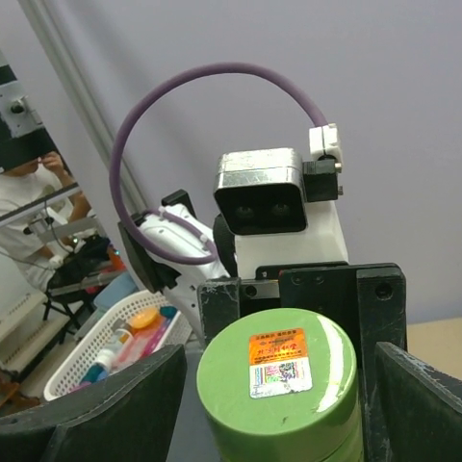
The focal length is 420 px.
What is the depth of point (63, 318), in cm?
269.0
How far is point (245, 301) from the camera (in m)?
0.216
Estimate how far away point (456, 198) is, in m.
0.677
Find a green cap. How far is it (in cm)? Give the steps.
Position in the image: (277, 389)
Edge pixels: (198, 392), (356, 380)
Size in pixels = √((356 − 198)² + (392 − 380)²) = 158 px
True size ≈ 4.5 cm
Distance from the camera = focal length × true size / size in pixels = 420 × 4.5 / 158 = 12.0 cm
